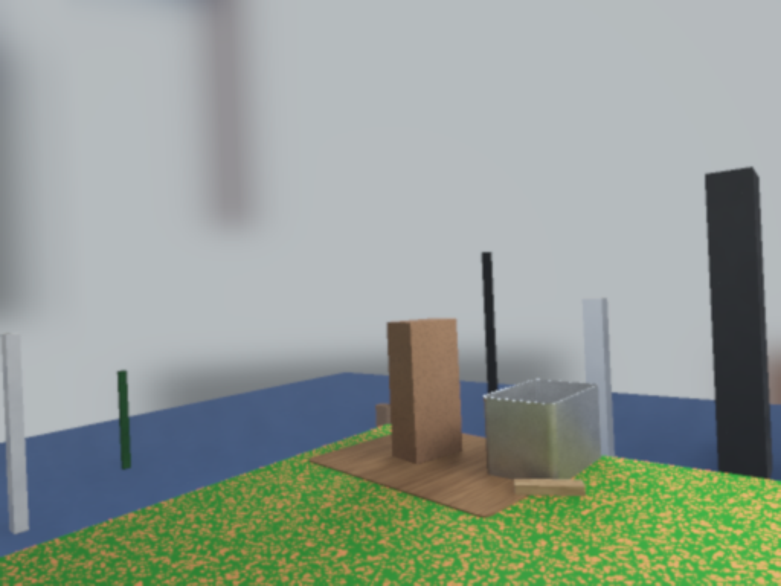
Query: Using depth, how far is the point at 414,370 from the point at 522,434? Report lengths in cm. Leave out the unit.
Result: 20.8
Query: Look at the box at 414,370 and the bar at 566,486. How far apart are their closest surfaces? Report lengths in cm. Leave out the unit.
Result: 18.5
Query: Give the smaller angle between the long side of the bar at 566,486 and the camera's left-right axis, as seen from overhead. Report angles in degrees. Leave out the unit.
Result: 10
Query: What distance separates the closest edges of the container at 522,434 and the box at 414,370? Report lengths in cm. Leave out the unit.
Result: 9.5
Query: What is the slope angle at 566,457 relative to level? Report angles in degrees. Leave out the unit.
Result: 90
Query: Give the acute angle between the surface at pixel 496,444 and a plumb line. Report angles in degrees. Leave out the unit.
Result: 0
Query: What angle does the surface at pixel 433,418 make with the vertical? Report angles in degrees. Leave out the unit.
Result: 0
